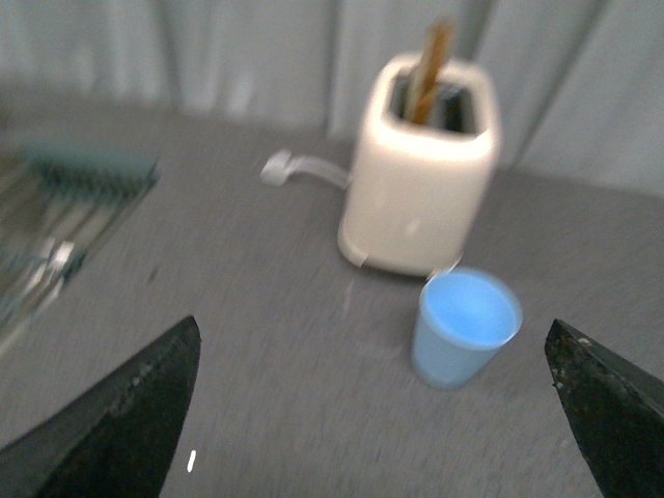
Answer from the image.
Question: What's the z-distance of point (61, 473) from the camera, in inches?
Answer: 2.2 inches

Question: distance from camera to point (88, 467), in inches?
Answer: 2.4 inches

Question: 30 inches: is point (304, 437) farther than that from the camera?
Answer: nope

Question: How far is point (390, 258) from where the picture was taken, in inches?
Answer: 17.4 inches

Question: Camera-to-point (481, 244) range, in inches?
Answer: 19.2 inches

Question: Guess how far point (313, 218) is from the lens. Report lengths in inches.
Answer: 19.5 inches

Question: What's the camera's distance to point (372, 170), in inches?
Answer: 15.5 inches

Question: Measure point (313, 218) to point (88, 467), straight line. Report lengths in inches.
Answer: 17.3 inches

